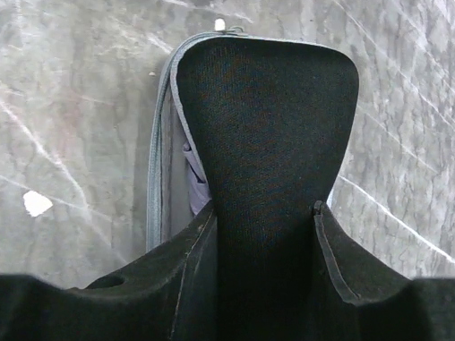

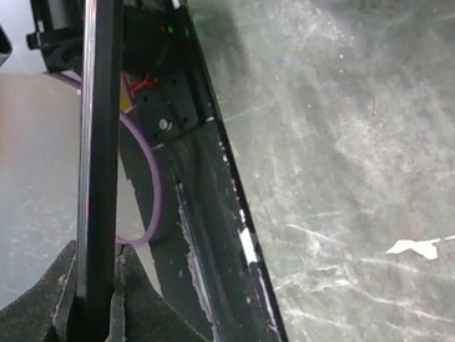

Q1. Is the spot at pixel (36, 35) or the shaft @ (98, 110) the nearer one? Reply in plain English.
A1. Comparing the spot at pixel (36, 35) with the shaft @ (98, 110), the nearer to the camera is the shaft @ (98, 110).

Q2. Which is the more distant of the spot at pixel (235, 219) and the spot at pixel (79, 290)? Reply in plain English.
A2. Of the spot at pixel (235, 219) and the spot at pixel (79, 290), the one farther from the camera is the spot at pixel (235, 219).

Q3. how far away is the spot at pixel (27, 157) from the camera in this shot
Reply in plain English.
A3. From the viewpoint of this photo, the spot at pixel (27, 157) is 0.672m away.

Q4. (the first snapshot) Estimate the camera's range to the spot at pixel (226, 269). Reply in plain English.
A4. Looking through the camera, the spot at pixel (226, 269) is about 0.124m away.

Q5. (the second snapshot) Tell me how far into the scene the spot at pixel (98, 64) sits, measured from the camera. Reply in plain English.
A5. The spot at pixel (98, 64) sits 0.110m from the camera.

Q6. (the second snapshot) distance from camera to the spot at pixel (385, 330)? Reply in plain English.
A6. The image puts the spot at pixel (385, 330) at a depth of 0.424m.

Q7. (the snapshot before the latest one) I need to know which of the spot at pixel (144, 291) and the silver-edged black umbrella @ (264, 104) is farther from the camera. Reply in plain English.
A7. Seen from the camera, of the spot at pixel (144, 291) and the silver-edged black umbrella @ (264, 104) the further one is the silver-edged black umbrella @ (264, 104).

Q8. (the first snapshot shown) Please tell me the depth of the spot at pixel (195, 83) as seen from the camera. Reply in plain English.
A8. Relative to the camera, the spot at pixel (195, 83) sits at a depth of 0.127m.

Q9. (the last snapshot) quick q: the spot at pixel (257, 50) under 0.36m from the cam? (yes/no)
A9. no

